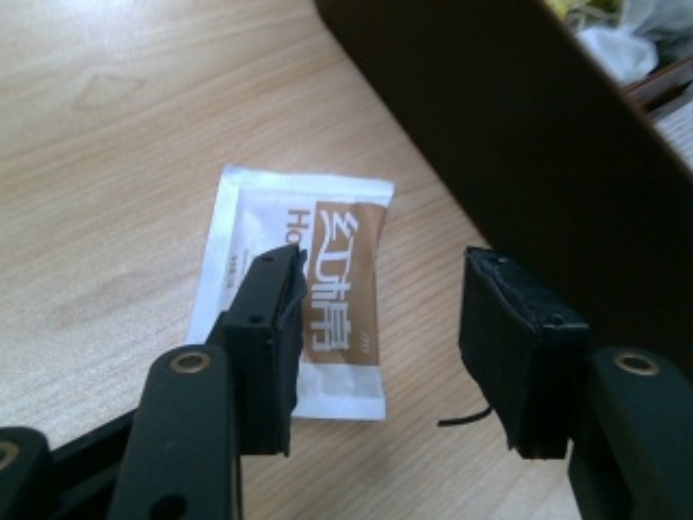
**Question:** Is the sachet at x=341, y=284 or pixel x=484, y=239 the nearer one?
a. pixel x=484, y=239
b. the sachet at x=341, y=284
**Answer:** b

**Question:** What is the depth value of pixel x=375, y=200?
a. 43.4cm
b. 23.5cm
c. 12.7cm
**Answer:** c

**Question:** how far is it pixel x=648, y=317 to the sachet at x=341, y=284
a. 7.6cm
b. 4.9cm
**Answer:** a

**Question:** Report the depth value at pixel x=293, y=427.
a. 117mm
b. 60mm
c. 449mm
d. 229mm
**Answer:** a

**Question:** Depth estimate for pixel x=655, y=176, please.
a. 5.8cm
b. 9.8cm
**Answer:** b

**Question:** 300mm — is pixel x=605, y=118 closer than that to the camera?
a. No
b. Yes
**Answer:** b

